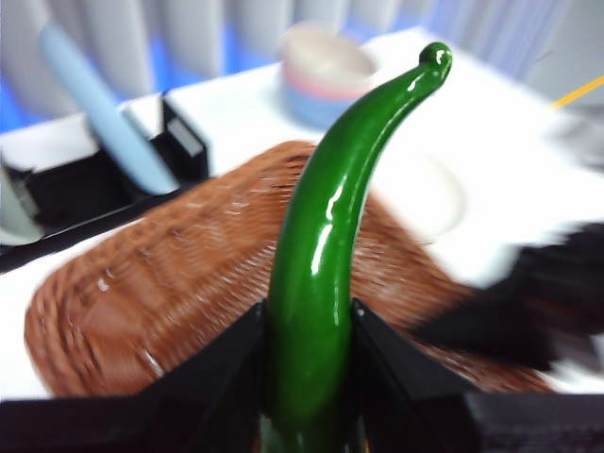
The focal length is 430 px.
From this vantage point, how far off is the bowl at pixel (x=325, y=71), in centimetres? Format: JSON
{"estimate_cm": 65.1}

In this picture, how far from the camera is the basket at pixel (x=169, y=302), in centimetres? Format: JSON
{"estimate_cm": 37.1}

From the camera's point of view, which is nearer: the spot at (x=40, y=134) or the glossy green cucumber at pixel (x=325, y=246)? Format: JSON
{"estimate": "glossy green cucumber at pixel (x=325, y=246)"}

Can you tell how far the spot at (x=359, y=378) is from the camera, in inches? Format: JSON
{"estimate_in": 4.2}

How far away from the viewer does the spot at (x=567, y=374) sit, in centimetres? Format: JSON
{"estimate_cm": 24.5}

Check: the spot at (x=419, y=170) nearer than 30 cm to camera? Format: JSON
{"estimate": false}

